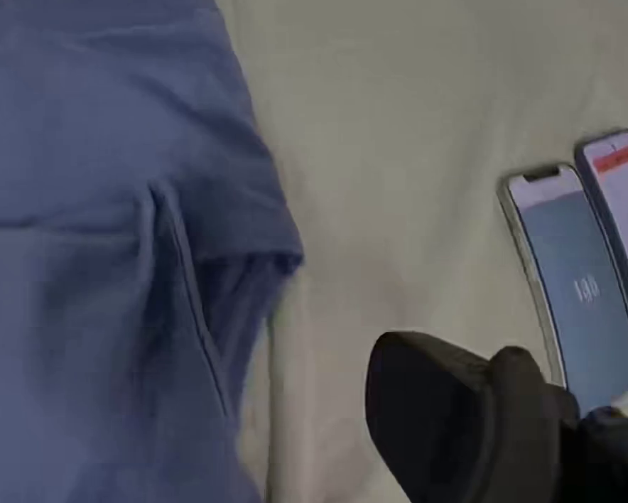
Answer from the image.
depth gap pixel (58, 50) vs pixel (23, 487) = 84mm
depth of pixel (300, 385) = 166mm
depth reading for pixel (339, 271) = 186mm
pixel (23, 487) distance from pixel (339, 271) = 166mm
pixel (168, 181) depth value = 178mm
